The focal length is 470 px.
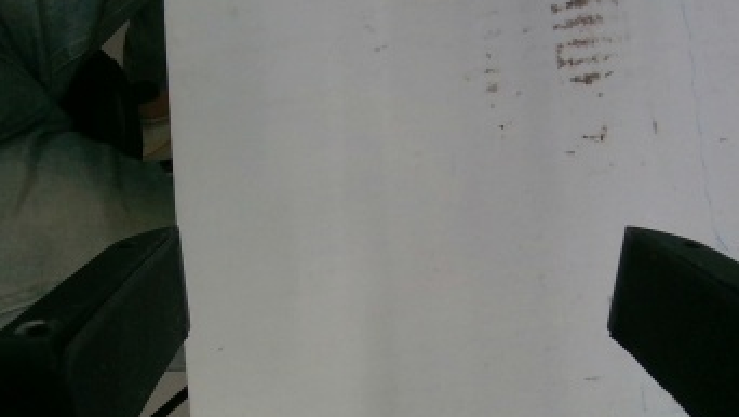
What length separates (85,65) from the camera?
485mm

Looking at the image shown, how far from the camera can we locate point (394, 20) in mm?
273

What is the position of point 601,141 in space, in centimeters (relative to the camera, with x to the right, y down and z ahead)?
(13.2, -3.8, 27.2)

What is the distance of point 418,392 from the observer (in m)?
0.258

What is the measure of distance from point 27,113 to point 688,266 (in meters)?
0.490

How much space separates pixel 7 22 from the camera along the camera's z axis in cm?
39.7

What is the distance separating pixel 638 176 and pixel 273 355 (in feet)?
0.753

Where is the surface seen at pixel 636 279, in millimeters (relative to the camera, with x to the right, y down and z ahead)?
(51, 14, 91)

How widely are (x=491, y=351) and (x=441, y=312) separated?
35mm

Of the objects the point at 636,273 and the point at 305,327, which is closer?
the point at 636,273

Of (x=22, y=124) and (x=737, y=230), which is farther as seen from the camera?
(x=22, y=124)

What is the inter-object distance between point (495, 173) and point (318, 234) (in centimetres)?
10.6

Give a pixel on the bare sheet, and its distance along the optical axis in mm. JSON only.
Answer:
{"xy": [383, 176], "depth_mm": 266}

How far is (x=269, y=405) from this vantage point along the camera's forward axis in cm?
25.5

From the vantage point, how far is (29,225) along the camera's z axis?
35.6cm

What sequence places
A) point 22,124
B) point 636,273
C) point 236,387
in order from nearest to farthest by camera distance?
point 636,273 < point 236,387 < point 22,124

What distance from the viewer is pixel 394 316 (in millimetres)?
261

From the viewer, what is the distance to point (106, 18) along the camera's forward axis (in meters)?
0.446
